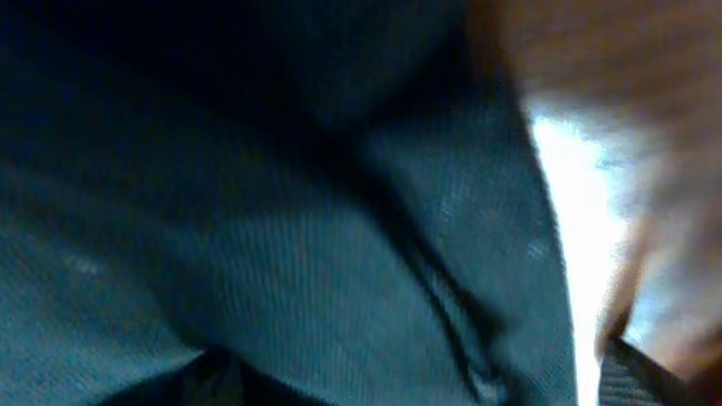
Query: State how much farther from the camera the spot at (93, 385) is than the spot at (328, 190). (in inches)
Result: 1.0 inches
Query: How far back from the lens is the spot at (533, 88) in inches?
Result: 2.3 inches
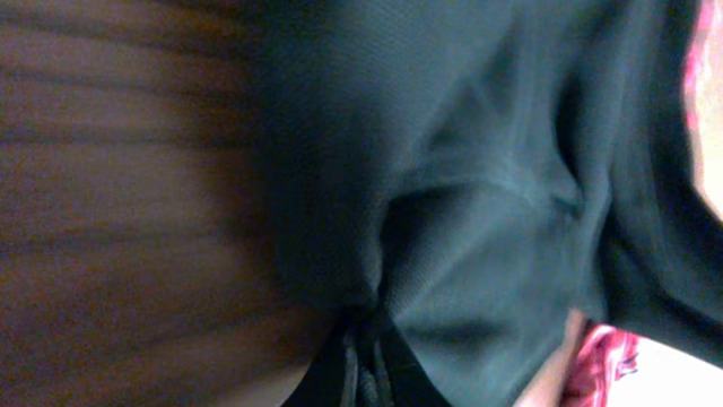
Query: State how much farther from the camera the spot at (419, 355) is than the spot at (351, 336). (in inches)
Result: 1.6 inches
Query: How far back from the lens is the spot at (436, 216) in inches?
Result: 4.8 inches
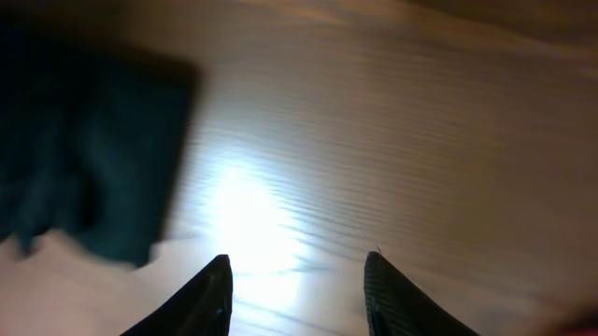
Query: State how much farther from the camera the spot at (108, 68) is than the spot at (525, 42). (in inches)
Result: 1.2 inches
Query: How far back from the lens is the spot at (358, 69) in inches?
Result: 7.9 inches
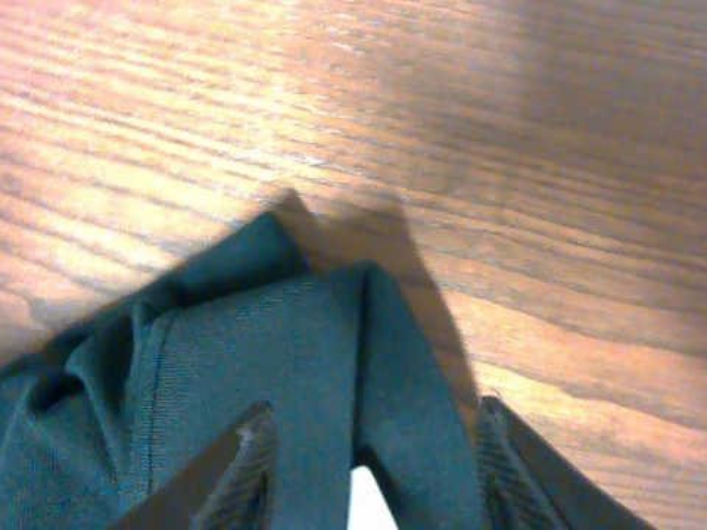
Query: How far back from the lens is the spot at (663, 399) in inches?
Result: 7.7 inches
